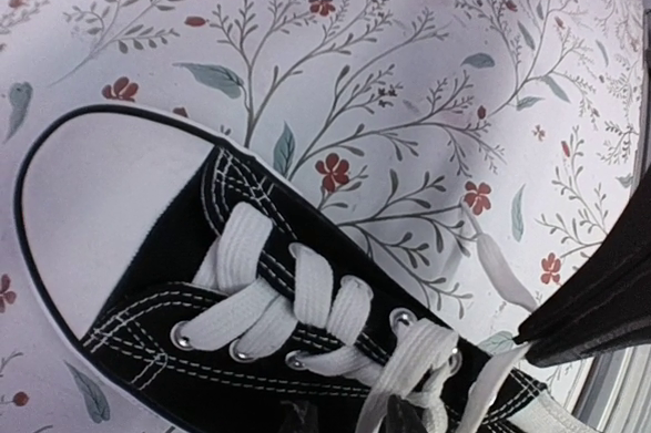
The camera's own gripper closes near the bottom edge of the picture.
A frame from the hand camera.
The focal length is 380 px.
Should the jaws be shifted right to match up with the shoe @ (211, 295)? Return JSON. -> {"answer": false}
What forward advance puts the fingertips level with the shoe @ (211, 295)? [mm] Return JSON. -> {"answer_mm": 14}
